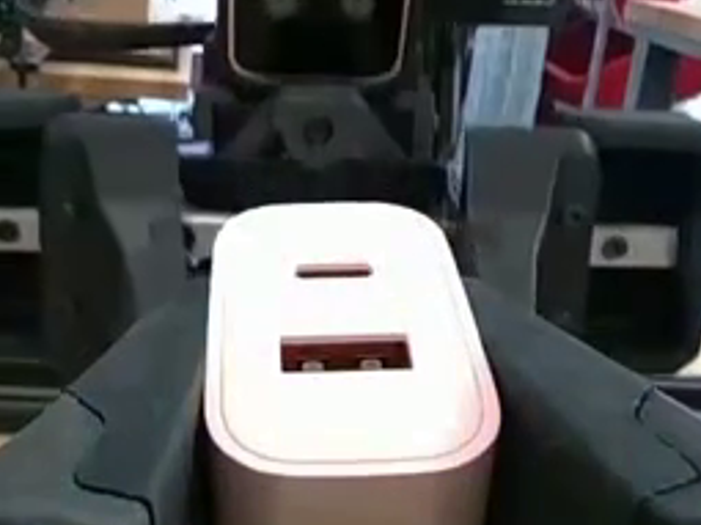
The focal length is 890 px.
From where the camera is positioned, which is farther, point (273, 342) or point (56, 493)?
point (273, 342)

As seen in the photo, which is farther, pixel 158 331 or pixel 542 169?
pixel 542 169

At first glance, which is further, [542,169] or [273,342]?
[542,169]

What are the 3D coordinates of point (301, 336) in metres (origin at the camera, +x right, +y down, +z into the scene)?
(-0.005, 0.007, 0.089)

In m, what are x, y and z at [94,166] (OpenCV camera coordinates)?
(-0.051, -0.019, 0.174)

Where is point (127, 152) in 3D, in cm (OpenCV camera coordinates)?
(-4.5, -2.2, 17.8)

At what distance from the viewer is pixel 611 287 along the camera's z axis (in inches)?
8.54

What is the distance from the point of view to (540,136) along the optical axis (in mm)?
190

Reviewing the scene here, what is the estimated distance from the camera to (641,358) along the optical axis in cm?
21.6

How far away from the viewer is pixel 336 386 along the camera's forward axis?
84mm

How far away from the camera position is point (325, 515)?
8.3cm

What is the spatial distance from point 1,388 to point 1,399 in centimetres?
1.3

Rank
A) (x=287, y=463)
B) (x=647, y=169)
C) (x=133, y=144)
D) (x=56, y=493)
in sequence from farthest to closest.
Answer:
1. (x=647, y=169)
2. (x=133, y=144)
3. (x=287, y=463)
4. (x=56, y=493)

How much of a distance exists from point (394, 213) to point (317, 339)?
0.03 m

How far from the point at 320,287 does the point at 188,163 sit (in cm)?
11.7

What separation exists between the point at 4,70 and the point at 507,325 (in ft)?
6.49

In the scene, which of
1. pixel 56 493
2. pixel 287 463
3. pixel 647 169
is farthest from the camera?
pixel 647 169

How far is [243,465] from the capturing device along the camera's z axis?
3.10 inches

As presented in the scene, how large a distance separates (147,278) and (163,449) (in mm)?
97

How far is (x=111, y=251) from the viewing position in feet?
0.55

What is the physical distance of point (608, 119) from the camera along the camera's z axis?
0.668ft

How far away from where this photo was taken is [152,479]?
6.5cm
